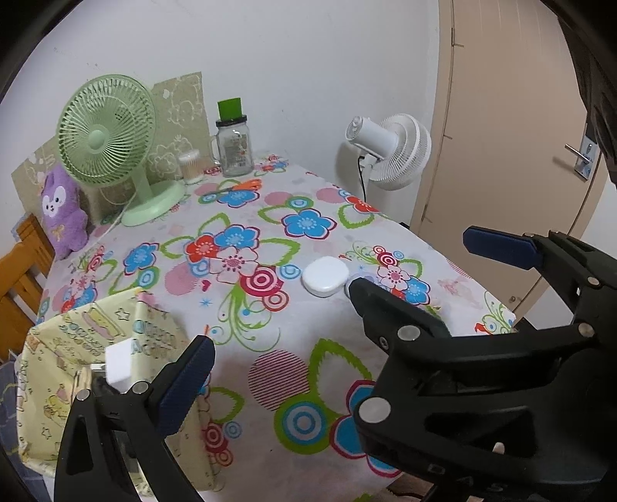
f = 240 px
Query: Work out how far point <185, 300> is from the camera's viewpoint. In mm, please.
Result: 266 millimeters
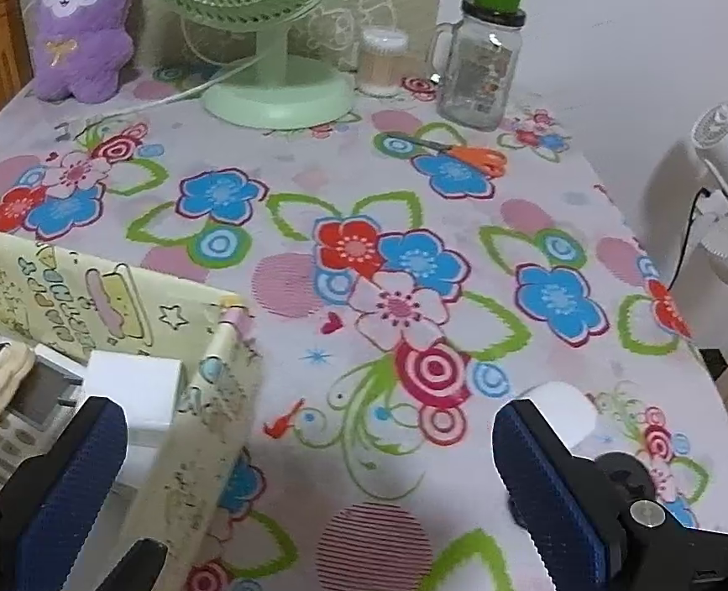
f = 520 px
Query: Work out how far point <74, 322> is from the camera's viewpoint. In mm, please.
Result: 243 millimeters
